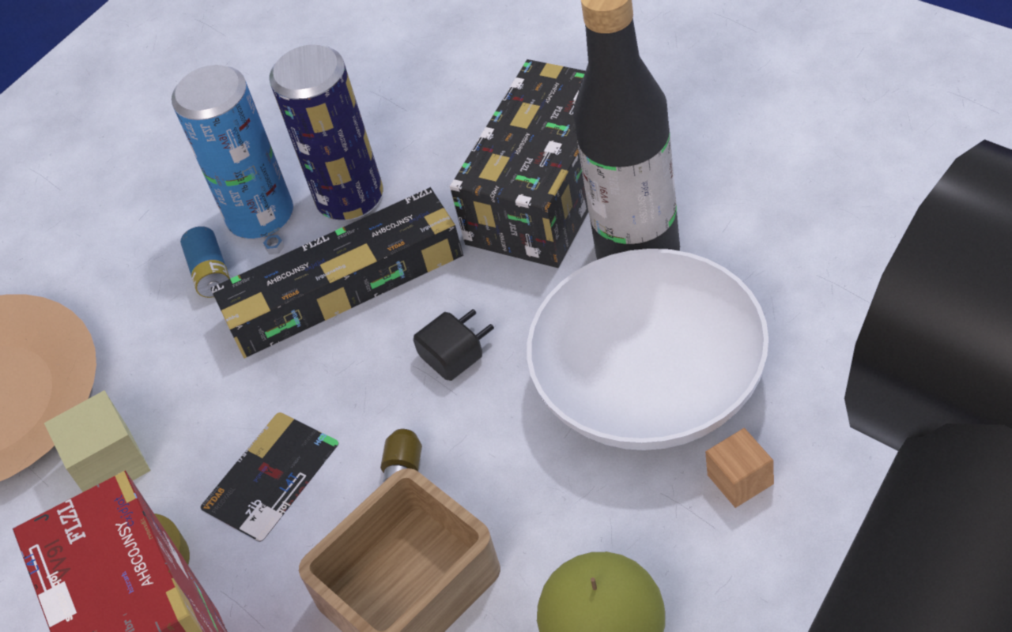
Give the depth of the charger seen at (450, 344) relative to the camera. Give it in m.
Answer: 0.992
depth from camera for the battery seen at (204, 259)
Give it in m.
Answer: 1.075
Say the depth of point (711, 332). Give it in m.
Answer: 0.988
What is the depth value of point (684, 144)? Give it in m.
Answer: 1.109
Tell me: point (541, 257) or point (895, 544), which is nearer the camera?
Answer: point (895, 544)
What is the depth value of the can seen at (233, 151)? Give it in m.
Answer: 1.040
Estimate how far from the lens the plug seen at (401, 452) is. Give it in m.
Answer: 0.948
